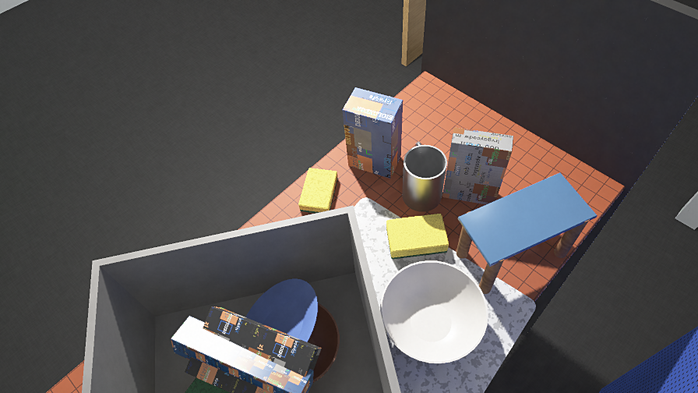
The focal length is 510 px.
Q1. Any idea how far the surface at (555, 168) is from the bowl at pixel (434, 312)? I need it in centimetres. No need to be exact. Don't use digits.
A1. Forty-two centimetres.

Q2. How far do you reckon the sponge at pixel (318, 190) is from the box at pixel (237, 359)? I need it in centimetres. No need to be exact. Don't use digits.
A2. Forty-two centimetres.

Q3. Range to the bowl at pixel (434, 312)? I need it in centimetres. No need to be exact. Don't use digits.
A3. Ninety-one centimetres.

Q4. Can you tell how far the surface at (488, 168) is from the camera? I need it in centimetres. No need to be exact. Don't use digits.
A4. Ninety-three centimetres.

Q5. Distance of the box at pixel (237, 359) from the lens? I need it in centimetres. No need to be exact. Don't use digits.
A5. Seventy-one centimetres.

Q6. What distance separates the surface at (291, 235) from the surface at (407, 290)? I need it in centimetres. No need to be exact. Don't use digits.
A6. Twenty-five centimetres.

